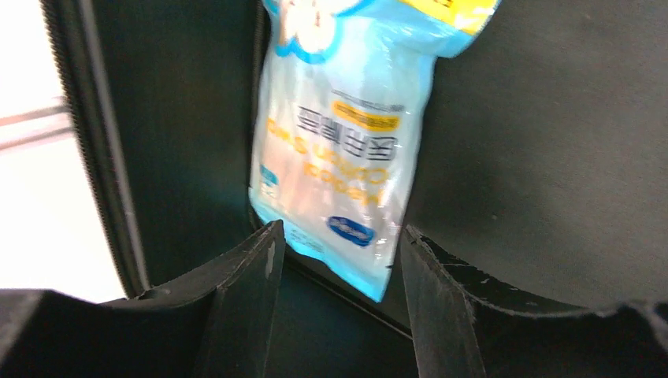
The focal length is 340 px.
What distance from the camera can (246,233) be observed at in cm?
21.3

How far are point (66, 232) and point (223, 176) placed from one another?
28.6 cm

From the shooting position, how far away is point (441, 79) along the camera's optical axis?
123mm

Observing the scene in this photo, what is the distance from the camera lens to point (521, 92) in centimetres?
11.4

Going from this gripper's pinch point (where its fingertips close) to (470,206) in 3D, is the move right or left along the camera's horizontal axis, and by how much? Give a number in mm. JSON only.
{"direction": "right", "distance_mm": 54}

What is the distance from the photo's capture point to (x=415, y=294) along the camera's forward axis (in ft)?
0.382

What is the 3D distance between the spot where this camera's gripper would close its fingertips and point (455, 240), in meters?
0.052

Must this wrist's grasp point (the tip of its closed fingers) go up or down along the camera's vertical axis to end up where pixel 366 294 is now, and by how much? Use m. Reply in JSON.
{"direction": "down", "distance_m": 0.037}

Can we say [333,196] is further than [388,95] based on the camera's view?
Yes

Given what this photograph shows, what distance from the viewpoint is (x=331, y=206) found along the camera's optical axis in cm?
15.4

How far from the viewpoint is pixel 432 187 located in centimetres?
14.4

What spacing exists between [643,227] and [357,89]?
0.107 meters

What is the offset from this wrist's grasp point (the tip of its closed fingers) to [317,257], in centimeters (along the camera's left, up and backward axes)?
(1.2, -1.9, -3.9)

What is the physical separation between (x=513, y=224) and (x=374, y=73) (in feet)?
0.266

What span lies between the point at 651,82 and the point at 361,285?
0.139 m

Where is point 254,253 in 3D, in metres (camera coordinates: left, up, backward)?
(0.026, -0.020, -0.104)

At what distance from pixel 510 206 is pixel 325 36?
0.309ft

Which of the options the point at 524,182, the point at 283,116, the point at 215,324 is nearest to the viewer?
the point at 215,324

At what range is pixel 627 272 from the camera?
0.398ft

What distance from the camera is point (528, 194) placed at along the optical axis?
0.417 ft

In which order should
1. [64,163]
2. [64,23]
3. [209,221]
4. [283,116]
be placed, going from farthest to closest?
1. [64,163]
2. [209,221]
3. [283,116]
4. [64,23]

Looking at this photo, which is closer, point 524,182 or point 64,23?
point 64,23

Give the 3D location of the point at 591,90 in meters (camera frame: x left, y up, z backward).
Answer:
(-0.078, 0.030, -0.104)

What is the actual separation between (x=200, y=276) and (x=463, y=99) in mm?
104

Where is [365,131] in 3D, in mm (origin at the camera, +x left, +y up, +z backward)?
(-9, 21, -125)

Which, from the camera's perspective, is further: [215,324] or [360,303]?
[360,303]

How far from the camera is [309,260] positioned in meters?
0.204
